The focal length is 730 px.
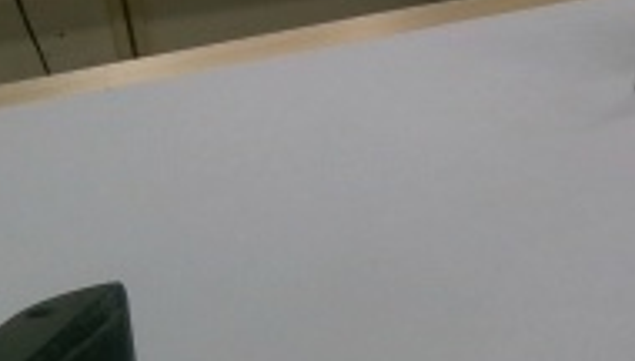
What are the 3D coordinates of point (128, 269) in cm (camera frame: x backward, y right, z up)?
(-28.7, -7.1, -3.5)

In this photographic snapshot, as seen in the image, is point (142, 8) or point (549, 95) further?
point (142, 8)

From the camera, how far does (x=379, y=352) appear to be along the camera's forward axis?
0.24 metres

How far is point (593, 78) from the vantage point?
43.3 centimetres

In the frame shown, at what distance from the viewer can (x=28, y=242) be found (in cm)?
30.6

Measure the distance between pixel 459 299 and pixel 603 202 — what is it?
0.10 m

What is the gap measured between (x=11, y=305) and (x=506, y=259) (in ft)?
0.60

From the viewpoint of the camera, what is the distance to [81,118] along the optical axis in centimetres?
40.3

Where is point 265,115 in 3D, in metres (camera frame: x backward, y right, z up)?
(-0.400, -0.026, 0.034)

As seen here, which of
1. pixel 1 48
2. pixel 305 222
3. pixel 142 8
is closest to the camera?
pixel 305 222

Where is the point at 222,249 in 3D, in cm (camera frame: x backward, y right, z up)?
(-29.6, -3.7, -2.8)

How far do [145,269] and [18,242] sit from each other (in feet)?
0.19

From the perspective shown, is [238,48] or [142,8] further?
[142,8]

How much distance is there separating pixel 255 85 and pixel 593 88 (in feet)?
0.65

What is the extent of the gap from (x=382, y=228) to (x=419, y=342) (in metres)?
0.07

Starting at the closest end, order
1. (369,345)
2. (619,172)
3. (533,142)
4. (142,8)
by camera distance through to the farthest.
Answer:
(369,345) → (619,172) → (533,142) → (142,8)

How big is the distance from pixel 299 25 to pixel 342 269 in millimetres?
1473

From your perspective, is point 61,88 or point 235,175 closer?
point 235,175

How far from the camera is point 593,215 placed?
0.30 metres

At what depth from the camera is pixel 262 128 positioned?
0.39 meters

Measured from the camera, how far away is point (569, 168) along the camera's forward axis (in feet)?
1.11

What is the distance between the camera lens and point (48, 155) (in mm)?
370

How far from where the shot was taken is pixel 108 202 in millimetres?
330
